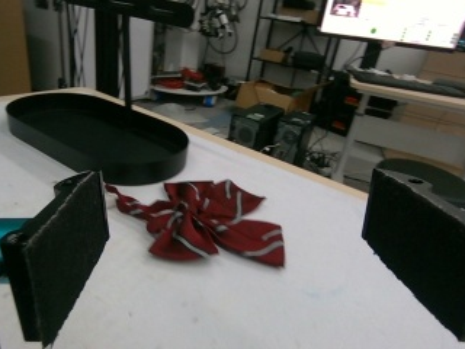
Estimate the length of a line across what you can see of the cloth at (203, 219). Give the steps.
True size ≈ 14.4 cm
Endpoints: (132, 216), (276, 224)
Size in pixels = √((276 - 132)² + (224 - 216)²) = 144 px
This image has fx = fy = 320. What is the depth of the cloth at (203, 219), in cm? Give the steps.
Distance from the camera = focal length × true size / size in pixels = 320 × 14.4 / 144 = 32.0 cm
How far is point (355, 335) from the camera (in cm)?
22.2
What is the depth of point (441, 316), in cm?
7.1
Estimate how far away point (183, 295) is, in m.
0.23
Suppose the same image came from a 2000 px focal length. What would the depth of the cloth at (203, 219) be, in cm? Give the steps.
Distance from the camera = focal length × true size / size in pixels = 2000 × 14.4 / 144 = 200.0 cm
